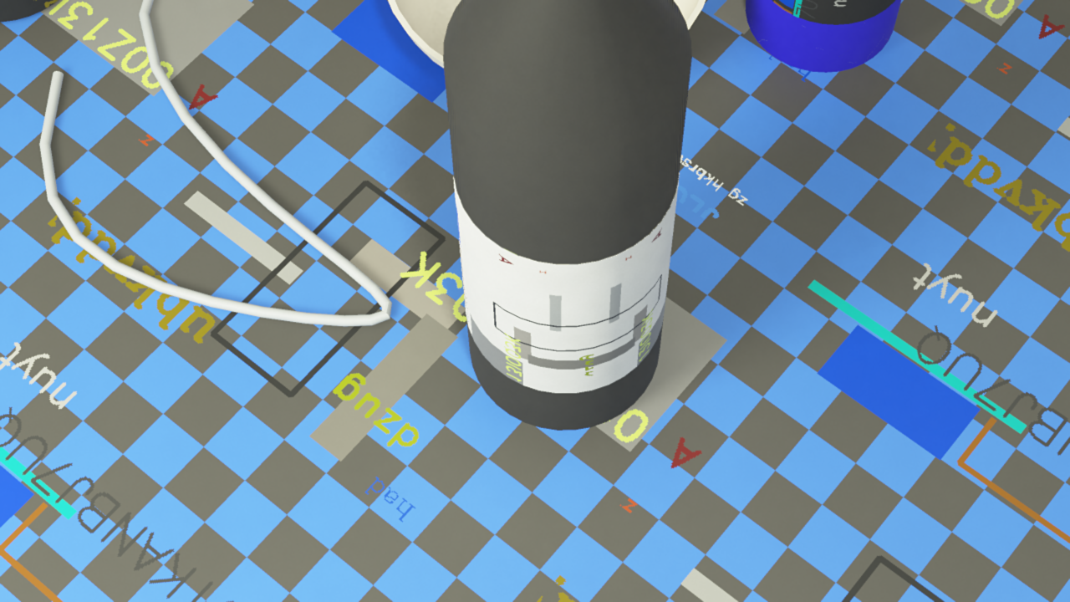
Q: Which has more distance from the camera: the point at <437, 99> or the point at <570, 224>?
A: The point at <437, 99>
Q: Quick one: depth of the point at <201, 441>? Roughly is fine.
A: 34 inches
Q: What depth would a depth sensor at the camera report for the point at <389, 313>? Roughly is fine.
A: 35 inches
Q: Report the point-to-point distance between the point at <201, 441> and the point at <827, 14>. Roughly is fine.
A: 14 inches
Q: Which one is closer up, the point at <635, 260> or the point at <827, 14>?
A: The point at <635, 260>
